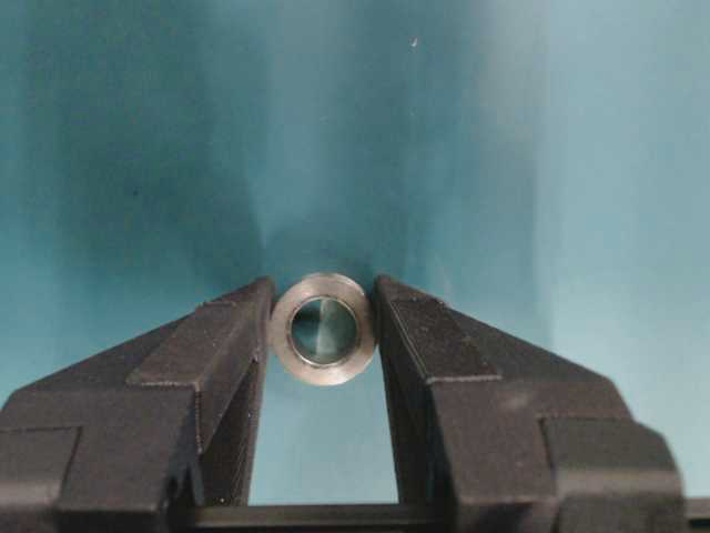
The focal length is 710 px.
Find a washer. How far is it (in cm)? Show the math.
Location: (336, 288)
Endpoints: (322, 273), (322, 384)
Size in pixels = 384 - 273 = 111 px
Physical size ≈ 2.1 cm
Distance = focal length * physical size / size in pixels = 710 * 2.1 / 111 = 13.4 cm
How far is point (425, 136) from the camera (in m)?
0.134
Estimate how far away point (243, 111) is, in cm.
13.3
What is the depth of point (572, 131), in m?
0.135
